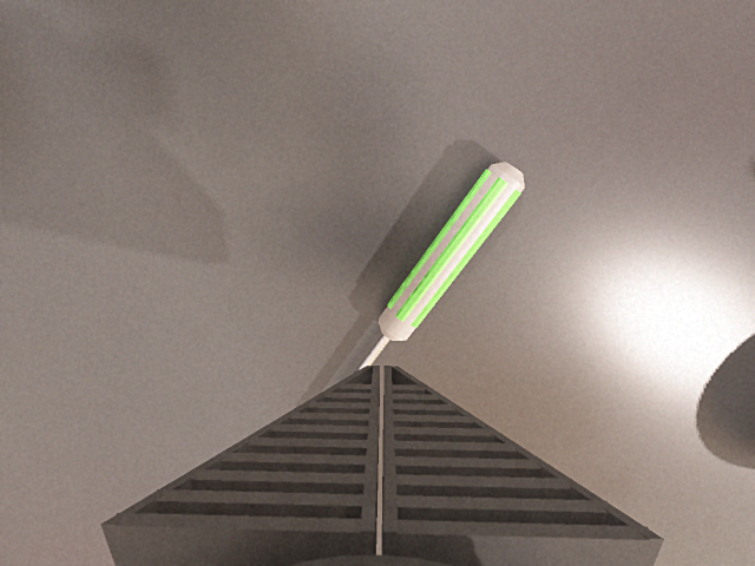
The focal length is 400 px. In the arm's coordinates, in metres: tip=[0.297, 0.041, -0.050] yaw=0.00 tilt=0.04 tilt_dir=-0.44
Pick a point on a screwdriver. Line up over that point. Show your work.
Screwdriver: at (448, 254)
Where the gripper would land: (378, 313)
Offset right in the picture ≈ 0.022 m
Offset up in the picture ≈ 0.029 m
Picture right, in the arm's axes = (cos(yaw), sin(yaw)) = (cos(0.00), sin(0.00)) = (1.000, 0.000)
Picture up, in the arm's axes = (-sin(yaw), cos(yaw)) = (0.000, 1.000)
Move = offset right * picture right + offset up * picture up = 0.022 * (1.000, 0.000) + 0.029 * (0.000, 1.000) = (0.022, 0.029) m
Target = tip + move = (0.297, 0.041) + (0.022, 0.029) = (0.319, 0.070) m
Distance to move = sqrt(0.022^2 + 0.029^2) = 0.036 m
Lined up already (within 0.02 m)? 0.036 >= 0.02, so no
